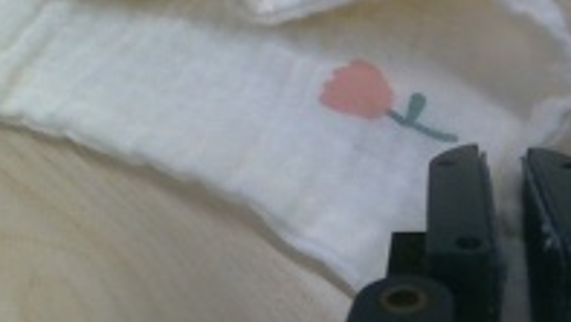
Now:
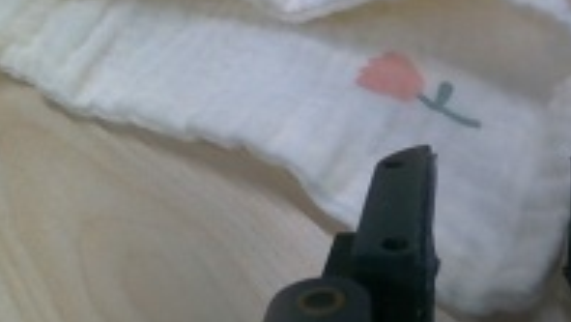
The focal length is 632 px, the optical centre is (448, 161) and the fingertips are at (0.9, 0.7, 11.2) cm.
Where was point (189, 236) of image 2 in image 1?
[103, 262]
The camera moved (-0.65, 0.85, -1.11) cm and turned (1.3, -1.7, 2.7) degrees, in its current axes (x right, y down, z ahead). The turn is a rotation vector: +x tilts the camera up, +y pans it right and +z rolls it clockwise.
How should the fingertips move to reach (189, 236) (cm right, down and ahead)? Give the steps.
In image 1: (103, 262)
Lens distortion: small
Corrected for the turn = (103, 262) rotated by (-1.3, 1.7, -2.7) degrees = (131, 291)
Parallax in x = 131 − 189 = -58 px
Pixels from centre = 131 − 448 = -317 px
Depth = (focal length × move right − pixels from centre × move ahead) ÷ parallax = (632 × (-0.65) − (-317) × (-1.11)) ÷ (-58) = (-410.8 − 351.87) ÷ (-58) = -762.67 ÷ (-58) = 13.1 cm
Right of the camera = (x − centre x) × depth ÷ focal length = (189 − 448) × 13.1 ÷ 632 = -5.4 cm
Down from the camera = (y − centre y) × depth ÷ focal length = (236 − 161) × 13.1 ÷ 632 = 1.6 cm
Offset = (right, down, depth) − fingertips = (-5.4, 1.6, 13.1) − (0.9, 0.7, 11.2) = (-6.3, 0.9, 1.9) cm
Would the fingertips close on that exact spot? no
